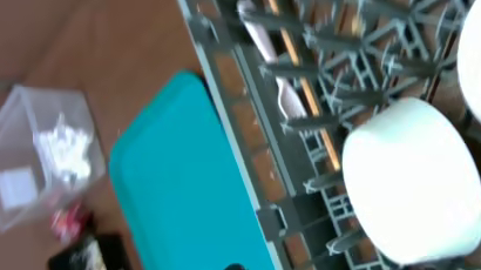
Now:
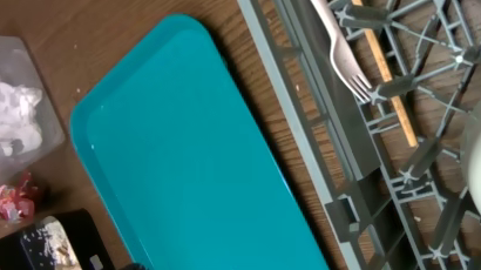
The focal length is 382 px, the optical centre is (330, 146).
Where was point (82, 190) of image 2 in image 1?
[116, 216]
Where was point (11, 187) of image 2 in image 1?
[66, 211]
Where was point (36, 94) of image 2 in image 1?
[90, 136]
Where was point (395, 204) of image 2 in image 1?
[333, 221]
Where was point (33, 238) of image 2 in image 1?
[79, 257]
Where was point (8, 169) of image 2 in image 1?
[65, 196]
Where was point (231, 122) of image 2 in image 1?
[221, 156]
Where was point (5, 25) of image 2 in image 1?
[74, 83]
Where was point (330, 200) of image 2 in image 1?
[258, 207]
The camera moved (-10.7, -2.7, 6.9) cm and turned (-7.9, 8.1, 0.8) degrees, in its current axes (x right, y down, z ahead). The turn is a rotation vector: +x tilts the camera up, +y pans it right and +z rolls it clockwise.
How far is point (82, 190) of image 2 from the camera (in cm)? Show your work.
Same point in image 1: (116, 216)
Lens distortion: small
With the camera's turn undone = (116, 216) rotated by (7.9, -8.1, -0.8) degrees = (44, 170)
Parallax in x = 44 - 82 = -38 px
Pixels from centre = 44 - 330 = -286 px
Depth = (focal length × move right - pixels from centre × move ahead) / parallax = (382 × (-10.7) - (-286) × 6.9) / (-38) = (-4087.4 - (-1973.4)) / (-38) = -2114 / (-38) = 55.6 cm
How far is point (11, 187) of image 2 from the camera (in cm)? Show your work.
Same point in image 1: (66, 211)
Lens distortion: too large to triangulate
Depth by eye ≈ 63.4 cm
